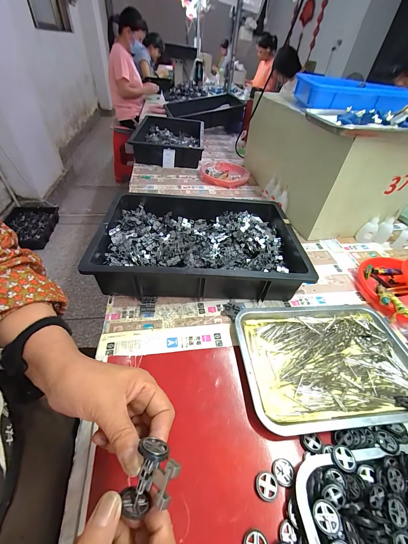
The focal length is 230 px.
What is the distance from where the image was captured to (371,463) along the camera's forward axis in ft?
0.97

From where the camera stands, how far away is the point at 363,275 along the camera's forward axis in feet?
1.91

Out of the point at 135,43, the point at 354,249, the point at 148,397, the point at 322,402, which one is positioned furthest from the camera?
the point at 135,43

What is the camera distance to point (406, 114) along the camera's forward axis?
0.54 m

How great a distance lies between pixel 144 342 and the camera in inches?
16.20

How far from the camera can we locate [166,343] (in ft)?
1.36

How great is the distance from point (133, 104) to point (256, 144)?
5.939 feet

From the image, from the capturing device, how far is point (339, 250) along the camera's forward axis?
0.68 metres

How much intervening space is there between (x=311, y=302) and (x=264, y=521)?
38.3cm

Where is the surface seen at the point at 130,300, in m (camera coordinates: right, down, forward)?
(-0.154, 0.060, 0.482)

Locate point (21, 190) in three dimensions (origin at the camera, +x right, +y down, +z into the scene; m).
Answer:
(-1.416, -0.636, 1.785)

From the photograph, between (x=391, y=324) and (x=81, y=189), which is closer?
(x=391, y=324)

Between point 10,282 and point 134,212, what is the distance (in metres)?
0.42

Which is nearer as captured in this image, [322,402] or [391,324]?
[322,402]

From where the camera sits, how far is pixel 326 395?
1.206 feet

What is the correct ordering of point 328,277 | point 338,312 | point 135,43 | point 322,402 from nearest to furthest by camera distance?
point 322,402
point 338,312
point 328,277
point 135,43

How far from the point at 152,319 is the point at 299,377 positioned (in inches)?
11.08

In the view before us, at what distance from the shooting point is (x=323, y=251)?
0.67 metres

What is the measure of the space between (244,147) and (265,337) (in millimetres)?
1223

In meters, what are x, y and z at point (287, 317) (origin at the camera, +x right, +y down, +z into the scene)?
(0.171, 0.092, 0.469)

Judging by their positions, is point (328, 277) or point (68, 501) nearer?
point (68, 501)

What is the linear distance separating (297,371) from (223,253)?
0.29 metres

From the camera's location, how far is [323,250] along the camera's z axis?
674mm
